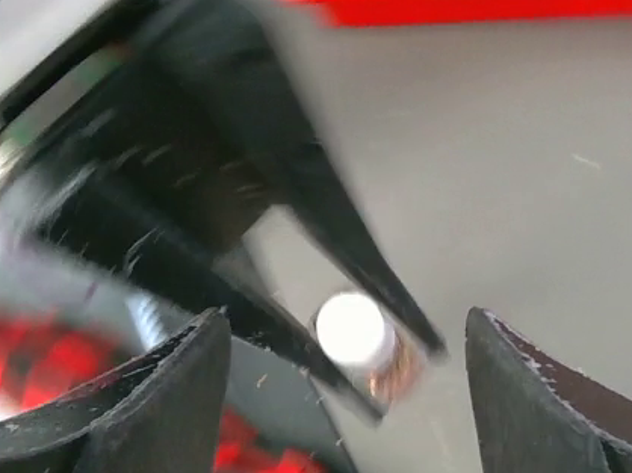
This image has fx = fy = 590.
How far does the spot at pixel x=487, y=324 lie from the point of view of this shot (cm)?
12.6 centimeters
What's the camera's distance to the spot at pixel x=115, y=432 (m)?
0.080 meters
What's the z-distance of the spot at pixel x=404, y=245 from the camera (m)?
0.504 meters
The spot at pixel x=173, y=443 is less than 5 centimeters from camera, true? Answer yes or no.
no
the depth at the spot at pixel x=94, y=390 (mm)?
96 millimeters
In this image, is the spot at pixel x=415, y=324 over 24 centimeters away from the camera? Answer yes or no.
no
